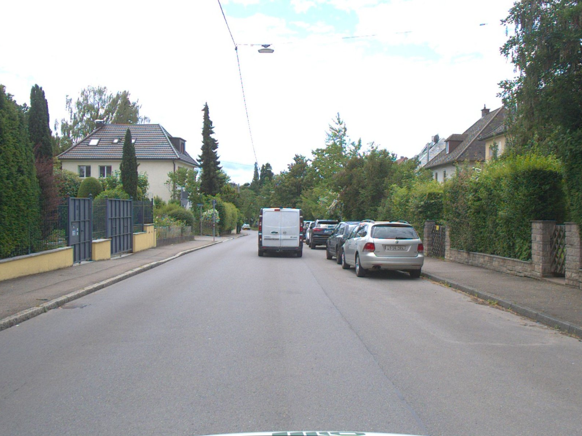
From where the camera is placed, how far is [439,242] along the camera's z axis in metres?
23.2

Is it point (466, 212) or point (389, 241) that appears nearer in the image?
point (389, 241)

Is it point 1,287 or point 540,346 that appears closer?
point 540,346

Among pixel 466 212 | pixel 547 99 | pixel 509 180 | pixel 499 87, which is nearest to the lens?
pixel 499 87

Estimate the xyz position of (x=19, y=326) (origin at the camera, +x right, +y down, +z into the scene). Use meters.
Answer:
(-4.03, 1.54, 8.70)

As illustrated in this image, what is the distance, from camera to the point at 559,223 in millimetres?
14000

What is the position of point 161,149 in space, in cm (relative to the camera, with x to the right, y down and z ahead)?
(-1349, -682, 6114)

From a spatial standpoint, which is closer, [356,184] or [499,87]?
[499,87]

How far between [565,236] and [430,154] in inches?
2268

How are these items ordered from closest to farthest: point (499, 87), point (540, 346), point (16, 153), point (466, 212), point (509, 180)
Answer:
point (540, 346)
point (499, 87)
point (16, 153)
point (509, 180)
point (466, 212)

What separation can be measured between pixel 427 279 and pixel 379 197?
20.9 meters

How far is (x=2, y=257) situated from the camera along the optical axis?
12.8 metres

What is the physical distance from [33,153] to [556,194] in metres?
12.6

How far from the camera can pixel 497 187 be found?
50.9ft

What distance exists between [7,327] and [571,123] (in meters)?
10.4

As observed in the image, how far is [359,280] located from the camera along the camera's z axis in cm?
1479

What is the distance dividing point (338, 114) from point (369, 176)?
858 inches

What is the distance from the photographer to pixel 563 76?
12.0 m

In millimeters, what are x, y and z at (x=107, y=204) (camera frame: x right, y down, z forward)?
(-6499, -447, 20733)

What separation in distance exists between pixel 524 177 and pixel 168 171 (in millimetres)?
49911

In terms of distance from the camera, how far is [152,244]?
2774cm

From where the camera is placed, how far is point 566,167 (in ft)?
37.6

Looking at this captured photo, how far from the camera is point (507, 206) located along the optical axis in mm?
15057
